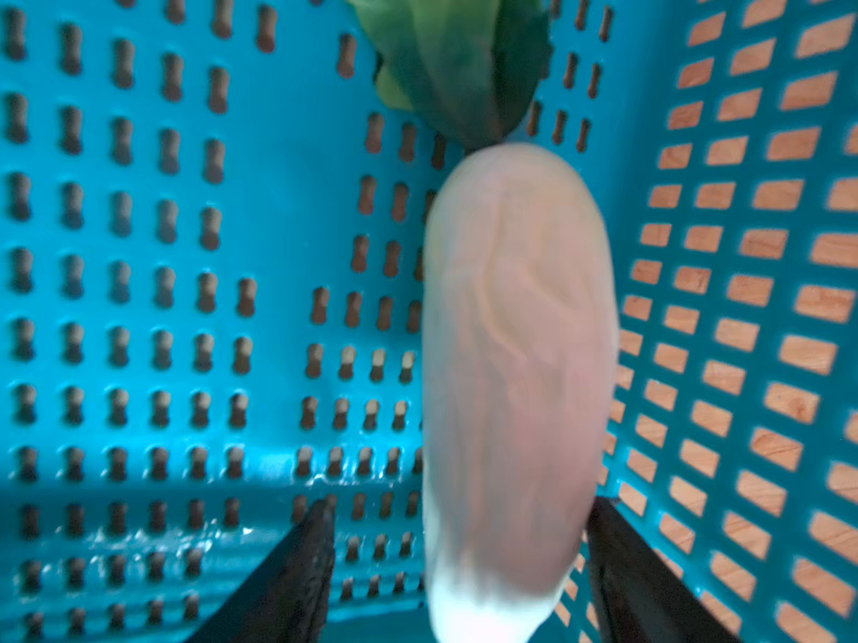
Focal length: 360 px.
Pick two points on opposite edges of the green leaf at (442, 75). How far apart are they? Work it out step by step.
Physical size ≈ 4.2 cm
Endpoints: (377, 75), (544, 75)
Size in pixels = 544 - 377 = 167 px
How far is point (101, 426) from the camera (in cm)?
9.2
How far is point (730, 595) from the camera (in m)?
0.088
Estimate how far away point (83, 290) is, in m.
0.087
